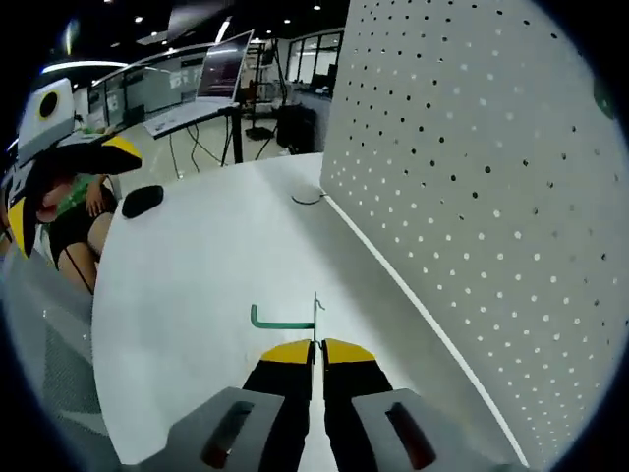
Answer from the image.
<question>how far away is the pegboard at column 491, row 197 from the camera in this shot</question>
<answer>~4.7 in</answer>
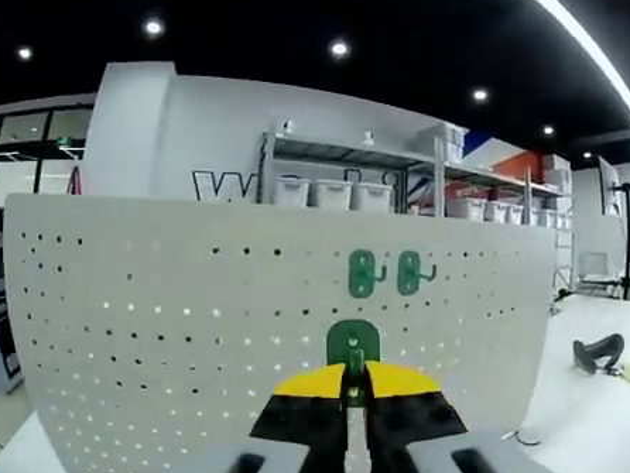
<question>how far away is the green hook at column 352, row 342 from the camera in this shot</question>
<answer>~5.1 in</answer>
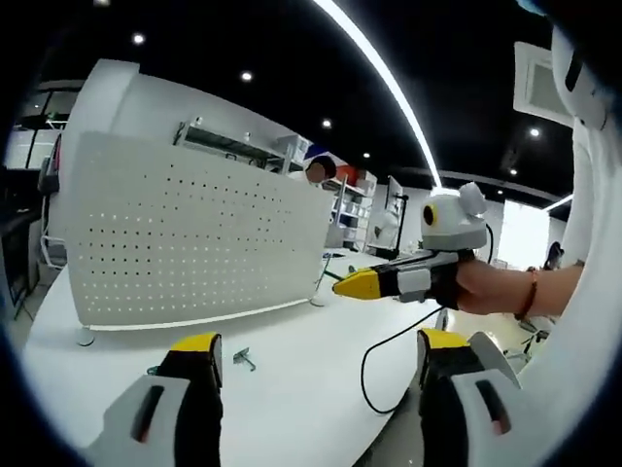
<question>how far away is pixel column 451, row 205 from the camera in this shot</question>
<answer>~7.1 in</answer>
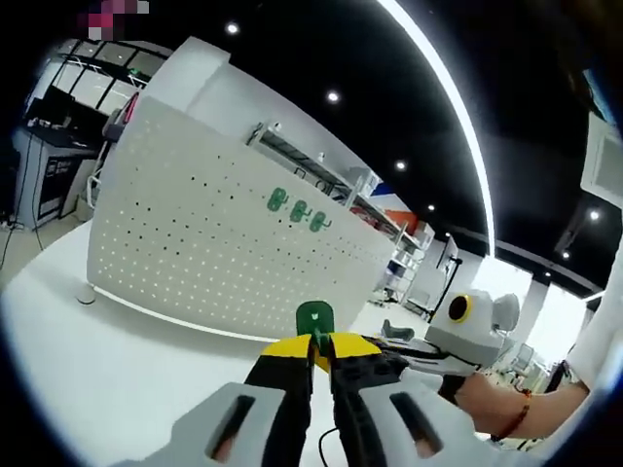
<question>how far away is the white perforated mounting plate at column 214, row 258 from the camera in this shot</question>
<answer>~13.4 in</answer>
